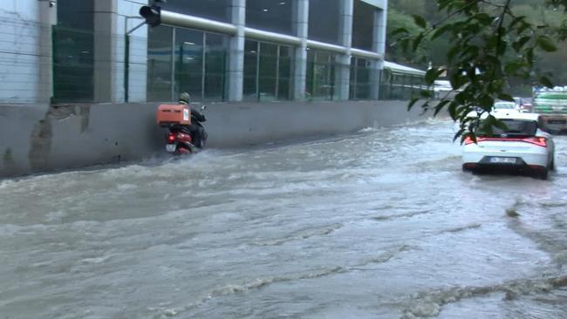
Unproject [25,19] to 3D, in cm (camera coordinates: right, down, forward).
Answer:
(-522, -284, 1376)

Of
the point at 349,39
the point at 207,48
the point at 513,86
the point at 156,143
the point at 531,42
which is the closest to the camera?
the point at 531,42

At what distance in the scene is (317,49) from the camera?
101ft

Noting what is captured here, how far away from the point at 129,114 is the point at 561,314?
10723 millimetres

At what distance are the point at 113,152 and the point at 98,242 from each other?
6.57 metres

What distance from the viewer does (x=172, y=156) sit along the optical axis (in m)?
14.6

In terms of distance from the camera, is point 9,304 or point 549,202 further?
point 549,202

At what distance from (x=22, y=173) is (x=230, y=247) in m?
5.70

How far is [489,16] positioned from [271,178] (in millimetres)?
9742

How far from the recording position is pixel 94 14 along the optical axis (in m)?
16.6

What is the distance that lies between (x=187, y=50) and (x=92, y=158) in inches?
217

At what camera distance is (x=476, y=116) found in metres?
4.18

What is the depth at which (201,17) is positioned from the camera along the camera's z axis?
21344mm

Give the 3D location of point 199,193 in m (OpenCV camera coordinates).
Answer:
(-1.38, 0.57, 11.14)

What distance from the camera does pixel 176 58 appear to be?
17.8 m

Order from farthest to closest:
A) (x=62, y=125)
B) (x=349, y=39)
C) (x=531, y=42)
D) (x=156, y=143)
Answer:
(x=349, y=39) > (x=156, y=143) > (x=62, y=125) > (x=531, y=42)

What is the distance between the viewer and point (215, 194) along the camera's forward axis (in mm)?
11125

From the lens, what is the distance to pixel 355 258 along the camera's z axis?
7.36 metres

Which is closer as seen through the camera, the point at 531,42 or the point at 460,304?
the point at 531,42

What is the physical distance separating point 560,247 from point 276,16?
66.1 feet

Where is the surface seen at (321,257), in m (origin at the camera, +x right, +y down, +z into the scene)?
(0.41, 1.06, 7.33)

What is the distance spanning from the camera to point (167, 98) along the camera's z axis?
17094mm

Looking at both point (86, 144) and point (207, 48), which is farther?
point (207, 48)
